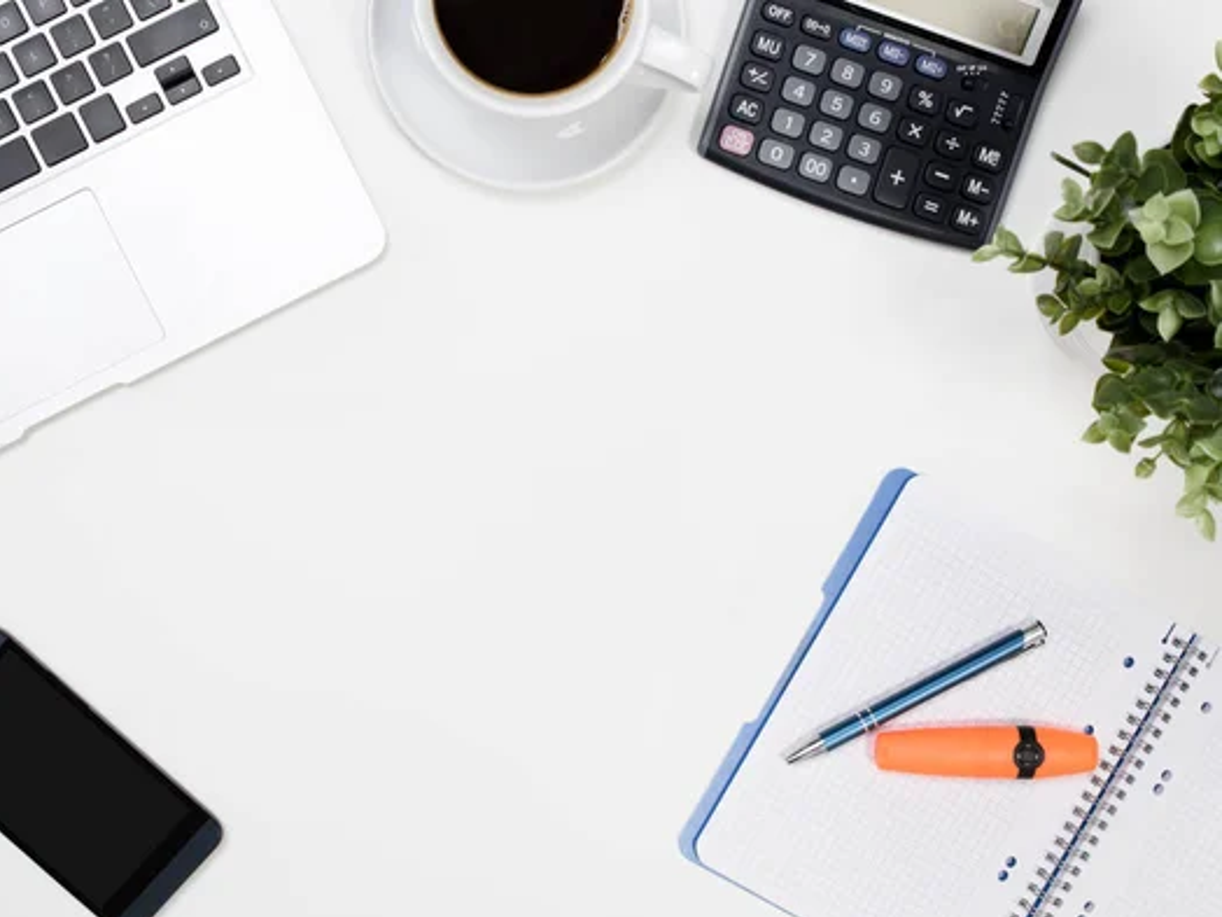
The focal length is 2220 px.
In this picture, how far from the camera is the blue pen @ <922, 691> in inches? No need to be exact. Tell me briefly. 41 in.
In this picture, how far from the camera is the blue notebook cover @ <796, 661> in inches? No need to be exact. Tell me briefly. 41 in.
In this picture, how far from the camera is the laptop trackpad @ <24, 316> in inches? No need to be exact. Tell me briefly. 40 in.
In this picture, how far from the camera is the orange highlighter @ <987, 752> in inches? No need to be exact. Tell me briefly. 41 in.
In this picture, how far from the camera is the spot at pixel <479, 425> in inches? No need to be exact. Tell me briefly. 41 in.
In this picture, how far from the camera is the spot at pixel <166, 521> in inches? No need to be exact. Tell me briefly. 41 in.
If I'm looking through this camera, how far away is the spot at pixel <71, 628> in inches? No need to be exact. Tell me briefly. Looks like 41 in.
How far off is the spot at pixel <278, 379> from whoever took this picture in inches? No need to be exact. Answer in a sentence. The camera is 41 in from the spot at pixel <278, 379>.
